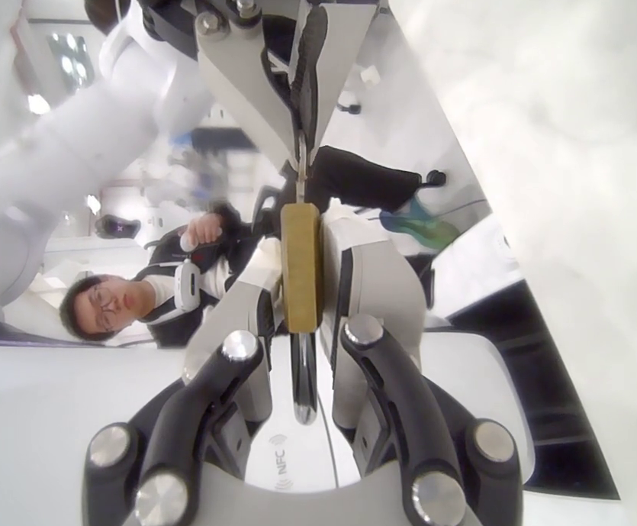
From where the picture was taken, point x=18, y=108 is about 349.6cm away.
The estimated depth of the brass padlock seen at x=300, y=269 from the camera is 10.0cm.
Between point x=561, y=408 and the small metal key seen at x=302, y=166, the one closer to the camera is the small metal key seen at x=302, y=166.
Of point x=548, y=508 and point x=348, y=330, the camera is farther from point x=548, y=508.
The depth of point x=288, y=389 is 31.0cm.
The range from the camera to point x=544, y=487 is 56.6cm.
